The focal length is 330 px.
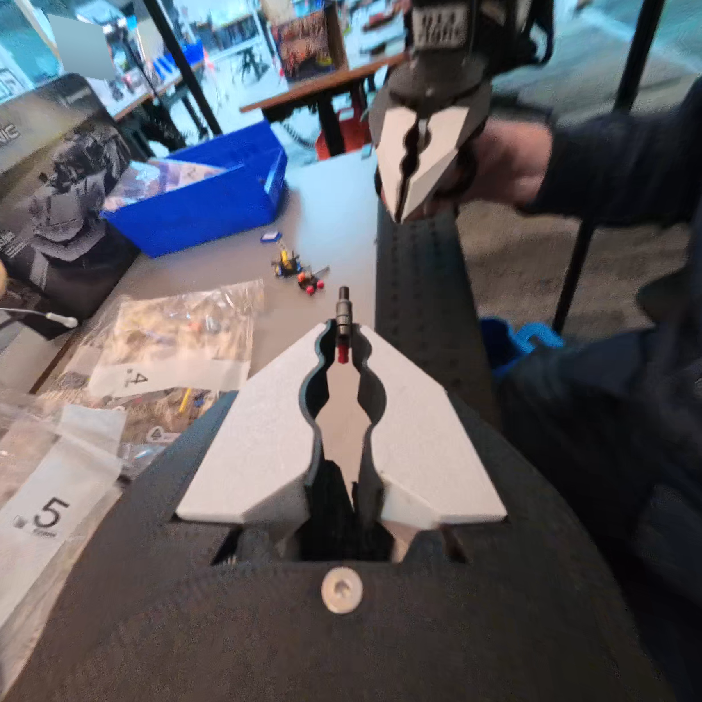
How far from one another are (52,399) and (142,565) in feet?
1.55

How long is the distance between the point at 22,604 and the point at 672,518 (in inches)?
18.00

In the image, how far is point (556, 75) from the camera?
7.925ft

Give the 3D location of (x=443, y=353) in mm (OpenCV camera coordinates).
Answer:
(81, 3, 292)

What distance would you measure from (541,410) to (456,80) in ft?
1.10

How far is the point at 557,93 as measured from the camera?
88.14 inches

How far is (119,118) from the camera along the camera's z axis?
220.1cm

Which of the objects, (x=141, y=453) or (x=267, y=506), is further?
(x=141, y=453)

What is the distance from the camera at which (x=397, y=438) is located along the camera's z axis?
79mm

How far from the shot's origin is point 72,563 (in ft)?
0.69

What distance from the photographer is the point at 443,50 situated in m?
0.27

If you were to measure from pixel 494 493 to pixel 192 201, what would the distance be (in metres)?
0.62

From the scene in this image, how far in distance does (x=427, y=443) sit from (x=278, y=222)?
1.916ft

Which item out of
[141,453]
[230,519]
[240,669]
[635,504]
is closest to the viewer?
[240,669]

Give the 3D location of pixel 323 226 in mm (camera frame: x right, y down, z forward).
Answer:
(-45, -196, 532)

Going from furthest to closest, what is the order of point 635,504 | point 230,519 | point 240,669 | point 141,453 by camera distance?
1. point 635,504
2. point 141,453
3. point 230,519
4. point 240,669

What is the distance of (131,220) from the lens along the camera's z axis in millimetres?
570

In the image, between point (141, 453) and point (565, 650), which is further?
point (141, 453)

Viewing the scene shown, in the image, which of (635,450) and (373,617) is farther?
(635,450)

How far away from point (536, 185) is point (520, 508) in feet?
1.19

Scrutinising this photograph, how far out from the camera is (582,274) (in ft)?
4.07

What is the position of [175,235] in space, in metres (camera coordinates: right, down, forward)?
(-0.320, -0.207, 0.602)

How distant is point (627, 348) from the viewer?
1.206ft
